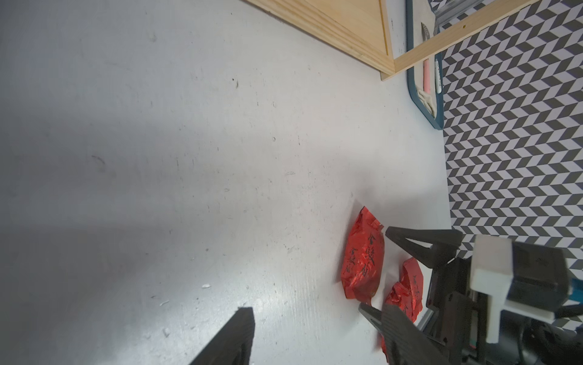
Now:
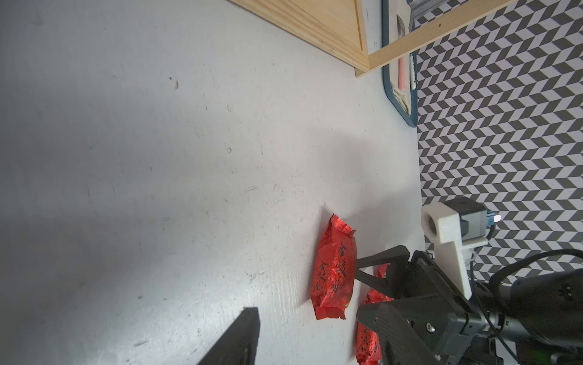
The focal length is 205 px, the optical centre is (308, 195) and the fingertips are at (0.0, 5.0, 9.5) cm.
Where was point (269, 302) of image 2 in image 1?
[302, 275]
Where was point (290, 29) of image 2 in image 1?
[324, 38]
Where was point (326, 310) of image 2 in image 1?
[354, 292]
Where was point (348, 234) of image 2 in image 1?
[377, 228]
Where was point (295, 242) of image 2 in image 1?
[325, 226]
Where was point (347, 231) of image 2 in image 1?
[375, 225]
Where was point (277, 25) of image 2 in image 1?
[313, 34]
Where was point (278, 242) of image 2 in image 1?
[311, 223]
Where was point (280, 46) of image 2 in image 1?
[315, 53]
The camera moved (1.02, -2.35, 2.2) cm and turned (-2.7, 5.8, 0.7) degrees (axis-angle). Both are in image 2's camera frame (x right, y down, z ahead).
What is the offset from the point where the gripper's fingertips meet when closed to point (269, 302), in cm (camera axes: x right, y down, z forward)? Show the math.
Same point in image 1: (302, 275)
Lens distortion: small
Corrected for the turn = (302, 275) rotated by (2.7, -5.8, -0.7) degrees = (282, 265)
Parallax in y = 265 - 302 = -37 px
Pixels from centre = 265 - 195 = 70 px
Depth = (focal length × move down - pixels from centre × move ahead) / parallax = (205 × (-2.35) - 70 × 2.2) / (-37) = (-481.75 - 154) / (-37) = -635.75 / (-37) = 17.2 cm
Right of the camera ≈ -3.4 cm
Down from the camera ≈ 8.4 cm
From the fingertips = (right, down, depth) - fingertips = (-3.4, 8.4, 17.2) - (0.0, 5.0, 9.5) = (-3.4, 3.4, 7.7) cm
If I closed now, would that point be between the fingertips? no
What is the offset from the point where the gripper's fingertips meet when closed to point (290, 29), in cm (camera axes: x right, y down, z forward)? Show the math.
Same point in image 1: (324, 38)
Lens distortion: small, but non-square pixels can throw off triangulation
Estimated depth ≈ 18.6 cm
Right of the camera ≈ -1.6 cm
Down from the camera ≈ -14.2 cm
From the fingertips = (right, down, depth) - fingertips = (-1.6, -14.2, 18.6) - (0.0, 5.0, 9.5) = (-1.6, -19.2, 9.1) cm
If I closed now, would that point be between the fingertips? no
